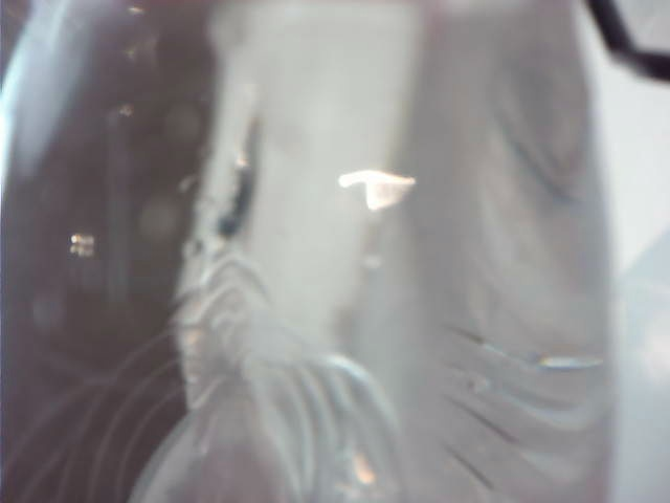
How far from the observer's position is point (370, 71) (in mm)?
349

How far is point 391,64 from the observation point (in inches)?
13.65

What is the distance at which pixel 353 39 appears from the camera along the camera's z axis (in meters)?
0.352
